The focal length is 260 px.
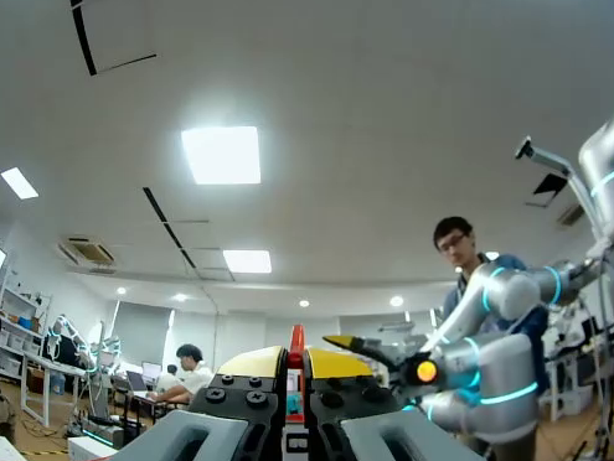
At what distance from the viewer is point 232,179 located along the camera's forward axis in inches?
84.52

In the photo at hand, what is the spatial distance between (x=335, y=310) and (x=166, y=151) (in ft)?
13.928

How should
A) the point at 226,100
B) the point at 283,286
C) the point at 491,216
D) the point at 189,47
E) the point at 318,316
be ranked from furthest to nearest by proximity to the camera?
the point at 318,316 > the point at 283,286 > the point at 491,216 > the point at 226,100 > the point at 189,47

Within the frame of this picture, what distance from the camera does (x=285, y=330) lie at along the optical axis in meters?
5.080

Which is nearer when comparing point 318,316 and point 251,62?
point 251,62

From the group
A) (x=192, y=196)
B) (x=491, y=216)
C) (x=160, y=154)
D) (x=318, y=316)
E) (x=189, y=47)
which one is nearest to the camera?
(x=189, y=47)

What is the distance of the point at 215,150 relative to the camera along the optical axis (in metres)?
1.875

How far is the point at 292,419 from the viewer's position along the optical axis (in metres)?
1.473

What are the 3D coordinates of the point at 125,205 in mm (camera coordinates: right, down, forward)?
(-1957, -288, 2353)

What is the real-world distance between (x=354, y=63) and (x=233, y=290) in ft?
12.397

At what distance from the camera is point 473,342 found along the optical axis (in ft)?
1.282

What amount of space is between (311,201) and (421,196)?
1089mm

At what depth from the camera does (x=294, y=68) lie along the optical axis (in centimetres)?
139.8

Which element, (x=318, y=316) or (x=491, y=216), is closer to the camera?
(x=491, y=216)

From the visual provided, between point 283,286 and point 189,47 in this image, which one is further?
point 283,286

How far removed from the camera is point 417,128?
175.5cm

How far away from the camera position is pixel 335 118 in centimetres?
172.1

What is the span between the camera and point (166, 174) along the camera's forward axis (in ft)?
6.798

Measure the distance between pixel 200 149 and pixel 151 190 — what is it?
2.688ft

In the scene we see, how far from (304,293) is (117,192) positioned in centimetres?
314.3

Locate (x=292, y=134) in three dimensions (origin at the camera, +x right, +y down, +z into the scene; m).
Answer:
(-0.105, -0.705, 1.834)

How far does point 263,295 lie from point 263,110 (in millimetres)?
3347

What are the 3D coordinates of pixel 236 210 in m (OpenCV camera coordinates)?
(-0.705, -0.206, 2.559)
